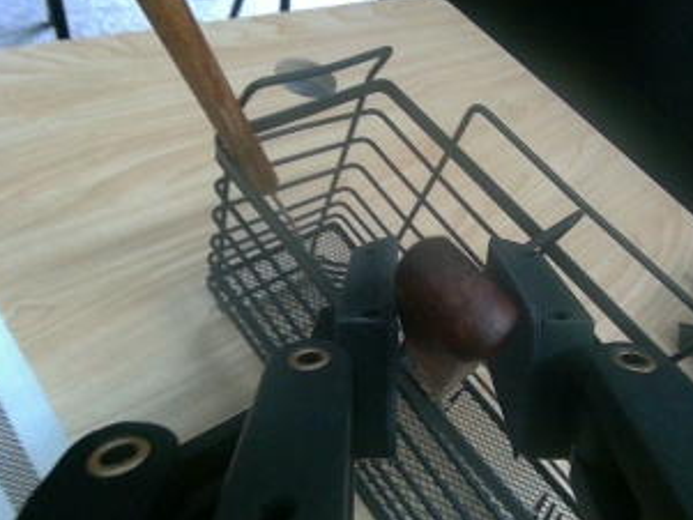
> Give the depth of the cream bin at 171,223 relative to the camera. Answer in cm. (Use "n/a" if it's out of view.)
n/a
> camera to the brown wooden handle at 457,302 distance pls
Answer in cm. (Use "n/a" if it's out of view.)
approximately 7.9 cm
